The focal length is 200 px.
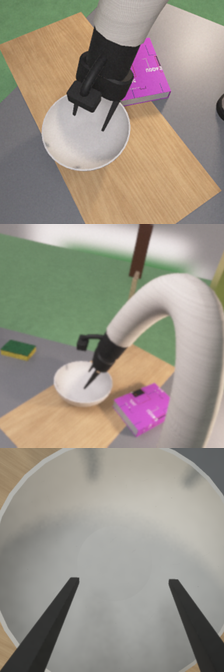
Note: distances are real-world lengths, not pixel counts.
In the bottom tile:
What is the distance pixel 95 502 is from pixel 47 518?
4.6 cm

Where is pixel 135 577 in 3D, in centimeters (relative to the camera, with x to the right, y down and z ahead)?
(2.4, 1.8, 20.5)

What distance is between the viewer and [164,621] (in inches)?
7.63

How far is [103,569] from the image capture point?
7.92 inches

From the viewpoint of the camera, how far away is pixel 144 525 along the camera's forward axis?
7.94 inches

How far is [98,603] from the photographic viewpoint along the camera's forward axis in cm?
20.2

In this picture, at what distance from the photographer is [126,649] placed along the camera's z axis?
18.4 cm

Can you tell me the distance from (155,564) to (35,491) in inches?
5.03

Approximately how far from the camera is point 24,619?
16.0 centimetres

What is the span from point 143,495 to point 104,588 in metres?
0.098

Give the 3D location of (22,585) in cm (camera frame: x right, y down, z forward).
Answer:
(-7.4, 2.1, 16.7)

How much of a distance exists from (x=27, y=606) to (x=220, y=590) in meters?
0.162

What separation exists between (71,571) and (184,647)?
0.122 meters

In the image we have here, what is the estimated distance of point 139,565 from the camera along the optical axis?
0.671ft

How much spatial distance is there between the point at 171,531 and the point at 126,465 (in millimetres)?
75

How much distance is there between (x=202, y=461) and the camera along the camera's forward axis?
0.211 m

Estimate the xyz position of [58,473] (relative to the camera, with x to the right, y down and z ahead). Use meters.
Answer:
(-0.041, -0.066, 0.156)

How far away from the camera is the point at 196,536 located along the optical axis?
18.6cm
